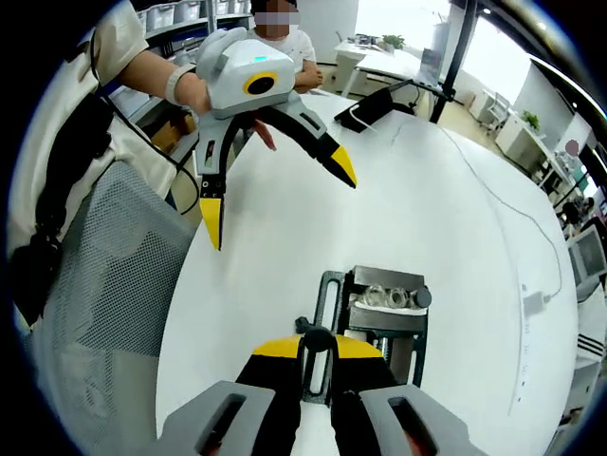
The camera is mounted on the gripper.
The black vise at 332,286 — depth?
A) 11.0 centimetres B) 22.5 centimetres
B
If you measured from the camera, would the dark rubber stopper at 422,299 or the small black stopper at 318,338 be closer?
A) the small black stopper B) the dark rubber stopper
A
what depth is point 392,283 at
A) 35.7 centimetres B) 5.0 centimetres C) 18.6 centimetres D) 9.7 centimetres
C
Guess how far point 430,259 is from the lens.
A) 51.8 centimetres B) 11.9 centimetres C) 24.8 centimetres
C
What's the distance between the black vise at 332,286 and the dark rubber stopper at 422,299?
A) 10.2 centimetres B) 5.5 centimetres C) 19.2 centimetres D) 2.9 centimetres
A
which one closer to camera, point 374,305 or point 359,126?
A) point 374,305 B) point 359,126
A
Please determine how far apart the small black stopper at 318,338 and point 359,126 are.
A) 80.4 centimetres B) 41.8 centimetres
B
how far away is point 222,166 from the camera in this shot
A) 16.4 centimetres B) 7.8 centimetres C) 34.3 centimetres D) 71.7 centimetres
A
